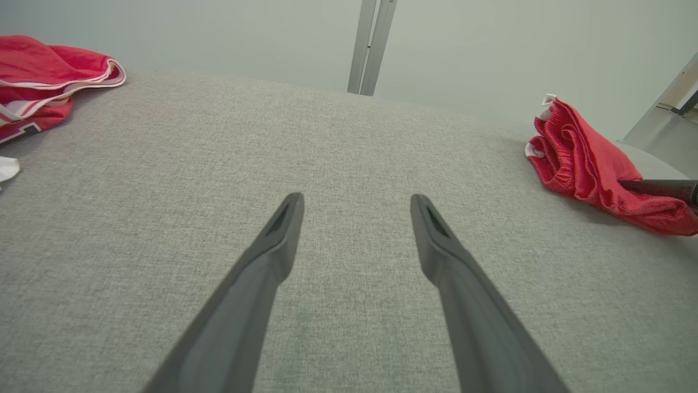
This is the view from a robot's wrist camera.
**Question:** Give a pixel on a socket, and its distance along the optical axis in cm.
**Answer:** Not visible

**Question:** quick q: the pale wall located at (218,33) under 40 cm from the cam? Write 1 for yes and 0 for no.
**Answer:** 0

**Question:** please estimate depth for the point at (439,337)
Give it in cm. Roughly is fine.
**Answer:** 15

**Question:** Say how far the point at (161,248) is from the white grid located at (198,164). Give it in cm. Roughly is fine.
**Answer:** Not found

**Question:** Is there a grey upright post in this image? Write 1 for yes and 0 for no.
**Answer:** 1

